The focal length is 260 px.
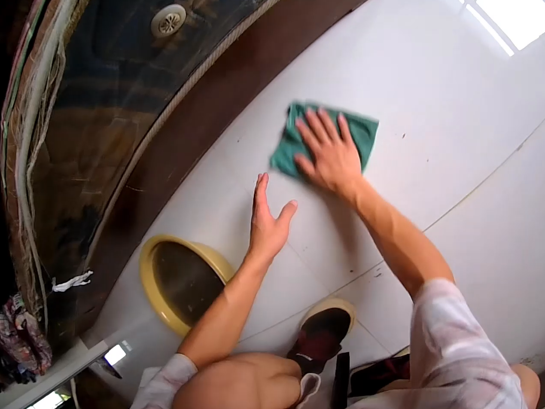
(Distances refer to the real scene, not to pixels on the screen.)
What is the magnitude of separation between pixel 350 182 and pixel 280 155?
171 millimetres

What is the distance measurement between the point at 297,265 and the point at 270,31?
50.5 centimetres

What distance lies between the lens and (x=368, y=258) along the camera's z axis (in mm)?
531

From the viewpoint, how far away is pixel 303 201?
0.570 meters

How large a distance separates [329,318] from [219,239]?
0.327m

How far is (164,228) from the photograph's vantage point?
0.737 m

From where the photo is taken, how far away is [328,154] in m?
0.497

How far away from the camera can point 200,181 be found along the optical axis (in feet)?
2.143

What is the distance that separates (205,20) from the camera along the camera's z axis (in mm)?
228

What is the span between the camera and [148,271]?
688 mm

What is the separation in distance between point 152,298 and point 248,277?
48.5 cm

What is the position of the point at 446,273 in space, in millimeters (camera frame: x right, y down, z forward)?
(251, 109, 317)

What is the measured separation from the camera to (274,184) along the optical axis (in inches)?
23.18

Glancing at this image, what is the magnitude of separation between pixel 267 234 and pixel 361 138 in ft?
0.851

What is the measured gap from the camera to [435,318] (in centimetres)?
25.7

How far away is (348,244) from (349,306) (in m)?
0.151

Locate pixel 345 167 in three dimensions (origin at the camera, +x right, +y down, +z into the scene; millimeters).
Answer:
(136, -70, 476)

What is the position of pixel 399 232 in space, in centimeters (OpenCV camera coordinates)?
(19.3, 4.6, 37.2)
